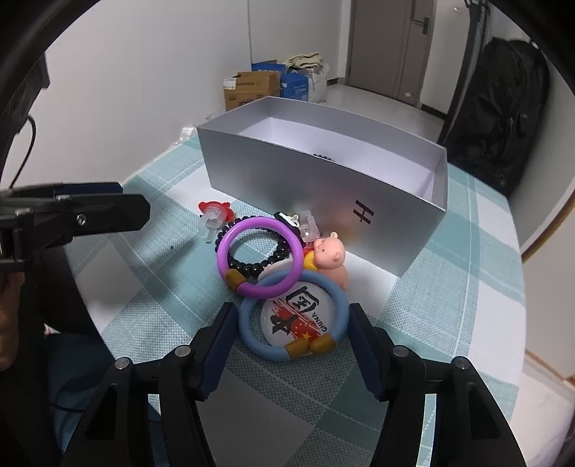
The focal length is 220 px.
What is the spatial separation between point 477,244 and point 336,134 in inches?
6.80

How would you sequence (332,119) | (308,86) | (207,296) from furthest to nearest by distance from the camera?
(308,86), (332,119), (207,296)

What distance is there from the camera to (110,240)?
0.153 m

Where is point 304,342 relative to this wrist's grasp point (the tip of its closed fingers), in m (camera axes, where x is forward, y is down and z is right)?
(-0.026, 0.010, 0.005)

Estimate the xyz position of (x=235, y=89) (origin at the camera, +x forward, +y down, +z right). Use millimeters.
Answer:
(879, -808, -288)

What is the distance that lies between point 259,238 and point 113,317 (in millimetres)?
125

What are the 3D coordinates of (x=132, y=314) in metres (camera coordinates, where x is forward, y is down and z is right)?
(0.117, 0.045, -0.109)

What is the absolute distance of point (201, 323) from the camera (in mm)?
119

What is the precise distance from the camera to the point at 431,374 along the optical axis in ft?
0.192

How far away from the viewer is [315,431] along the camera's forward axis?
0.084 meters

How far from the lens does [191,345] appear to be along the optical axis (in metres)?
0.076

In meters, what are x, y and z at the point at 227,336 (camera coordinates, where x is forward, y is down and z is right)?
(0.092, 0.039, -0.030)

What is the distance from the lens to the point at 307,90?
1141 millimetres

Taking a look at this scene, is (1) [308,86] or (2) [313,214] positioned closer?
(2) [313,214]

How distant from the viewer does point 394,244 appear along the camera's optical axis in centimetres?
12.2

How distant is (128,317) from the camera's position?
0.380 feet

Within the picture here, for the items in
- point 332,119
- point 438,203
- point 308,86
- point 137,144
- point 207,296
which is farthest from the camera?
point 308,86

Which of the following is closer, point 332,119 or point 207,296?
point 207,296

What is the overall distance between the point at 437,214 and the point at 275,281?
9.3cm

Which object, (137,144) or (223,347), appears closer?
(223,347)

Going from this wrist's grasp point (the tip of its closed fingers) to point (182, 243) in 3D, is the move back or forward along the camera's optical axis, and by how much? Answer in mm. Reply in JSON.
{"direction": "forward", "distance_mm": 24}

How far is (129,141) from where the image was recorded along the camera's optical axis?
69.5 centimetres

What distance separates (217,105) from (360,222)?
1.233 m

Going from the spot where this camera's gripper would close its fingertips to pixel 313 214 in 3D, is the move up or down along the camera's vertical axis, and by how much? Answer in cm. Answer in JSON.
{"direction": "up", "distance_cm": 5.9}

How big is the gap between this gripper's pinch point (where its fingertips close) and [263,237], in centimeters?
5.7

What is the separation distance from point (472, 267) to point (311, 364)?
0.154 meters

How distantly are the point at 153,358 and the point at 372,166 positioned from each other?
23.2cm
